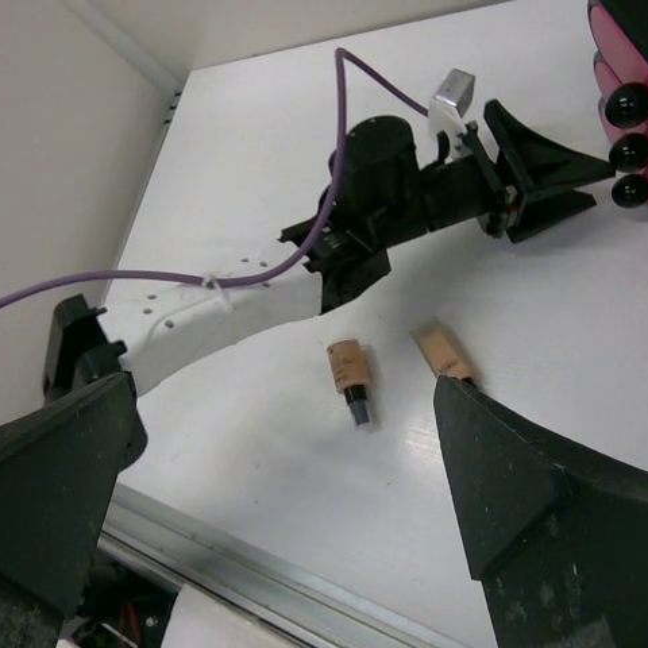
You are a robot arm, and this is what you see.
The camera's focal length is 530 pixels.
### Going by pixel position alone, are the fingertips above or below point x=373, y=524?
Above.

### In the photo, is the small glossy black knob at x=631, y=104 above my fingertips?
Yep.

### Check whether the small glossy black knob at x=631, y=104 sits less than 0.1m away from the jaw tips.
Nope.

